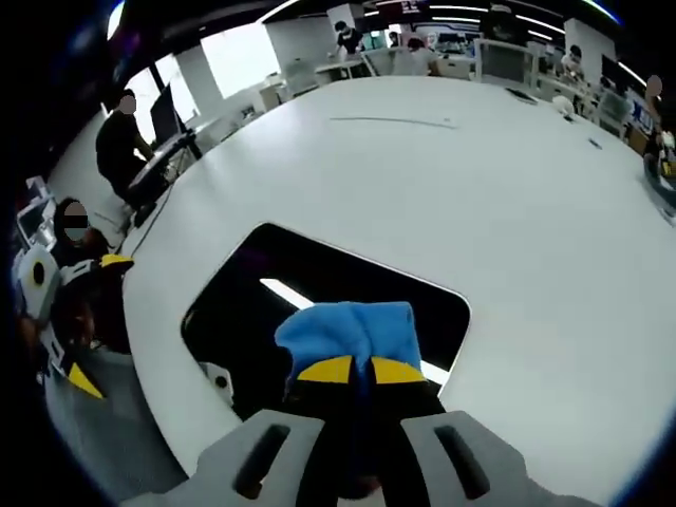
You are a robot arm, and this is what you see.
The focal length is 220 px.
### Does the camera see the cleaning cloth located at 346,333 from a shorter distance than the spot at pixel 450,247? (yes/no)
Yes.

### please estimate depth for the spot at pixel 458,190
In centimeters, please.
About 21.4 centimeters.

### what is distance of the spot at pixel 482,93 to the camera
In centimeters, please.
About 46.3 centimeters.

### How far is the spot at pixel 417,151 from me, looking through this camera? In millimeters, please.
About 277 millimeters.

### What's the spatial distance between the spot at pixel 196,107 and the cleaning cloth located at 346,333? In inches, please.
About 206.5 inches.

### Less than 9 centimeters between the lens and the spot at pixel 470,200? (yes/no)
No.

